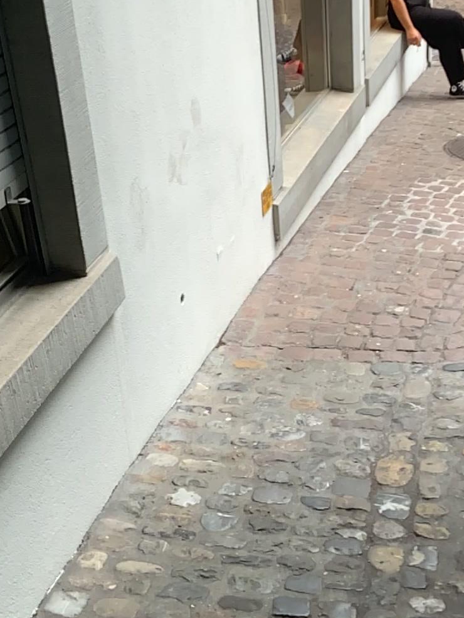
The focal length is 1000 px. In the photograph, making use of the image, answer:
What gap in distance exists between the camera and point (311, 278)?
4147mm

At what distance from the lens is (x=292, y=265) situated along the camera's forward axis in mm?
4298

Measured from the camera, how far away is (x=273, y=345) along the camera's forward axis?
361cm

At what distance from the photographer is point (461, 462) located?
285 cm

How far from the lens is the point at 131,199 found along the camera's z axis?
9.16 feet

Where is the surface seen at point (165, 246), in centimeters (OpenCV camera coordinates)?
(-20, -19, 307)

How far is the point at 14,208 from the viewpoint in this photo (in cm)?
241

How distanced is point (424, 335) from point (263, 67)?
1302 millimetres

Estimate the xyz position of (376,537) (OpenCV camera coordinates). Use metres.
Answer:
(0.37, 0.59, 2.58)

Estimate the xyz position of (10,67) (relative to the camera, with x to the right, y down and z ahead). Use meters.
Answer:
(-0.50, -0.55, 2.27)

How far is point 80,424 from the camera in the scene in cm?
257

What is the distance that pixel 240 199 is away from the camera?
3.88m

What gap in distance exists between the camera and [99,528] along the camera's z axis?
2.64 metres

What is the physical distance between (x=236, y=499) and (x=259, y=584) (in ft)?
1.15
